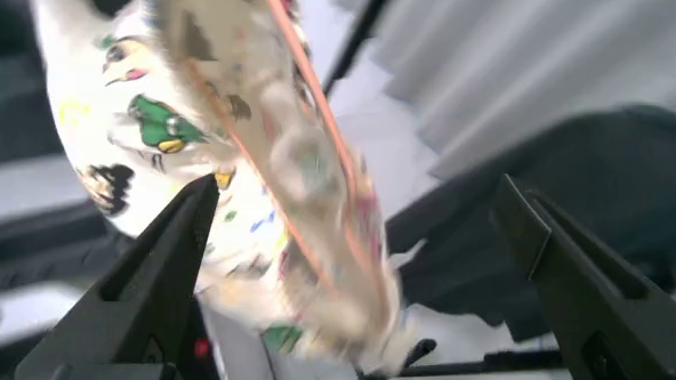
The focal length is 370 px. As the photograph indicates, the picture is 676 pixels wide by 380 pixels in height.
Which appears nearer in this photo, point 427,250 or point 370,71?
point 427,250

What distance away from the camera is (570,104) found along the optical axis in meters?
1.084

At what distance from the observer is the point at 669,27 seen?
86.0cm

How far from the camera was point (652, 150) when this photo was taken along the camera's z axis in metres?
0.376

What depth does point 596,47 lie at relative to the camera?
3.189ft

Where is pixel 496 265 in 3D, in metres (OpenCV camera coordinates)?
(0.256, 0.122, 0.596)

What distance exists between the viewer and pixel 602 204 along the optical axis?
17.60 inches

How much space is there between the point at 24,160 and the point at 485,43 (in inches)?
51.91

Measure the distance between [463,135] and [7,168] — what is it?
1340 millimetres

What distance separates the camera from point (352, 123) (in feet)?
4.830

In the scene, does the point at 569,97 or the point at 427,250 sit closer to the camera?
the point at 427,250

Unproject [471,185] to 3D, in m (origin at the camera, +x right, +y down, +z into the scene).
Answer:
(0.178, -0.006, 0.495)

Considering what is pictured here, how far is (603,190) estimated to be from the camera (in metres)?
0.429

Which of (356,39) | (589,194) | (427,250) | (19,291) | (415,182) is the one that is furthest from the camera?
(415,182)

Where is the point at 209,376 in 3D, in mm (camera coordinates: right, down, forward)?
(-250, 363, 698)

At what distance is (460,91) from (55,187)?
1.315 m

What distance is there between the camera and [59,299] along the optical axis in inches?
11.94

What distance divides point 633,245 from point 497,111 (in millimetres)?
839

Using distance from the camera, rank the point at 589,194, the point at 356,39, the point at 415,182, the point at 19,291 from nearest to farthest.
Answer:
the point at 19,291, the point at 589,194, the point at 356,39, the point at 415,182

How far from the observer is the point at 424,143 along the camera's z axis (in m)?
1.569

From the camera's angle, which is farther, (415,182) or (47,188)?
(415,182)

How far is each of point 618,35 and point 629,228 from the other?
727 mm

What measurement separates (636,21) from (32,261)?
124.3cm
